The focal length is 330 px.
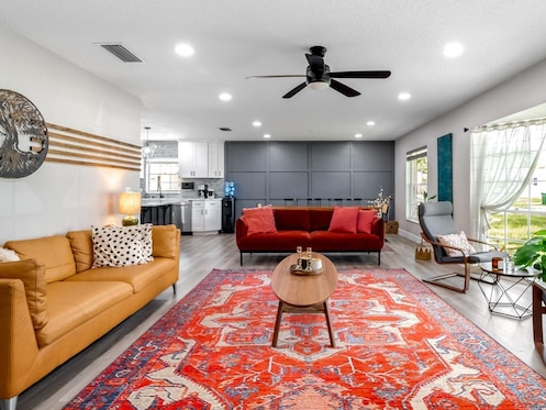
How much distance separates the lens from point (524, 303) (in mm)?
3224

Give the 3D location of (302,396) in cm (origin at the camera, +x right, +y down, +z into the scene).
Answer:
(17, 106, 192)

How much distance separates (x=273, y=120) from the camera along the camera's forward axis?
660 cm

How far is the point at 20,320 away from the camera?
1835 millimetres

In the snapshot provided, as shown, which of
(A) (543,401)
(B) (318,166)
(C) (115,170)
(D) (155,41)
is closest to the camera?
(A) (543,401)

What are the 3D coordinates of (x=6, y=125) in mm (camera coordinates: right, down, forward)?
(-2215, -671, 2965)

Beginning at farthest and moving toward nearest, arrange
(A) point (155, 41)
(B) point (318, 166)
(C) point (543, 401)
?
(B) point (318, 166)
(A) point (155, 41)
(C) point (543, 401)

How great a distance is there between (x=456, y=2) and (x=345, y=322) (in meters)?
2.68

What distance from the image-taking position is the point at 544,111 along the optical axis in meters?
3.51

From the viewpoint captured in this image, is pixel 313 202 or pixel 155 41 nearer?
pixel 155 41

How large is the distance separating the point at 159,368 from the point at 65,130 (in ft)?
8.91

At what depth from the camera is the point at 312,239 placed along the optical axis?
525cm

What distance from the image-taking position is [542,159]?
3.96m

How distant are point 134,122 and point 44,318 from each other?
148 inches

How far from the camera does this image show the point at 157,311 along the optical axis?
3382mm

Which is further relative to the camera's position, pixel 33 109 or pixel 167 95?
pixel 167 95

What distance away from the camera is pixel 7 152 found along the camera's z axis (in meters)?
2.98

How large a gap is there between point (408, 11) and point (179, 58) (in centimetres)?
230

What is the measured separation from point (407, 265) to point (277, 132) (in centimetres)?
454

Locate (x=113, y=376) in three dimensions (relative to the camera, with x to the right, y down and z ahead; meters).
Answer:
(-0.97, 1.05, 2.22)

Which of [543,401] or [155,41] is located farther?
[155,41]

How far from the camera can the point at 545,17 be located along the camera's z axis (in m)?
2.33

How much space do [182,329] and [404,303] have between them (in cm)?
212
